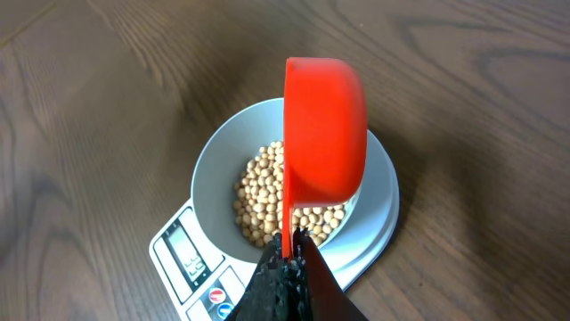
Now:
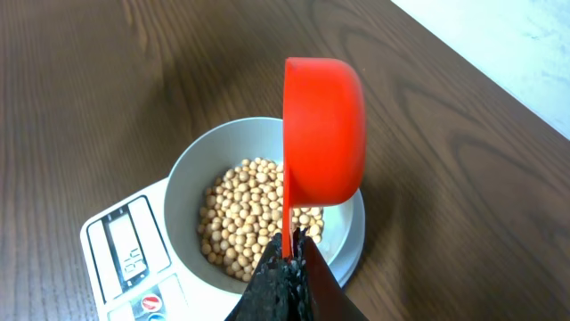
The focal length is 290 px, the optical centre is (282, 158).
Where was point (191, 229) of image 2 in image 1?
[229, 223]
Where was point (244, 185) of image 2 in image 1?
[266, 171]
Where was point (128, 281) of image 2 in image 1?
[195, 281]
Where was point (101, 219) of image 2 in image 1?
[161, 236]
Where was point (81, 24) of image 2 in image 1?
[109, 82]
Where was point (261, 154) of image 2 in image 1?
[275, 137]
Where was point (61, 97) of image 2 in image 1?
[110, 147]
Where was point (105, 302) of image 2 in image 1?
[182, 304]
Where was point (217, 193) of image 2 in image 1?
[244, 185]
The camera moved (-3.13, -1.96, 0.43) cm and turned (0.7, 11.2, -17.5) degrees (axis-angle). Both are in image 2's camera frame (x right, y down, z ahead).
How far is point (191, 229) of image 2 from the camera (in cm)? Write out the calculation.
Match in image 1: (229, 223)
Lens distortion: small
With the camera's turn undone = (229, 223) rotated by (-0.7, -11.2, 17.5) degrees = (149, 202)
Parallax in x = 149 - 191 = -42 px
Pixels from centre = 149 - 282 = -133 px
Depth = (focal length * move right - pixels from centre * move ahead) / parallax = (290 * (-3.13) - (-133) * 0.43) / (-42) = (-907.7 - (-57.19)) / (-42) = -850.51 / (-42) = 20.3 cm
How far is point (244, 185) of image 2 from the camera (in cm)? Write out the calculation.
Match in image 1: (266, 171)
Lens distortion: small
With the camera's turn undone = (266, 171) rotated by (-0.7, -11.2, 17.5) degrees = (205, 161)
Parallax in x = 205 - 244 = -39 px
Pixels from centre = 205 - 282 = -77 px
Depth = (focal length * move right - pixels from centre * move ahead) / parallax = (290 * (-3.13) - (-77) * 0.43) / (-39) = (-907.7 - (-33.11)) / (-39) = -874.59 / (-39) = 22.4 cm
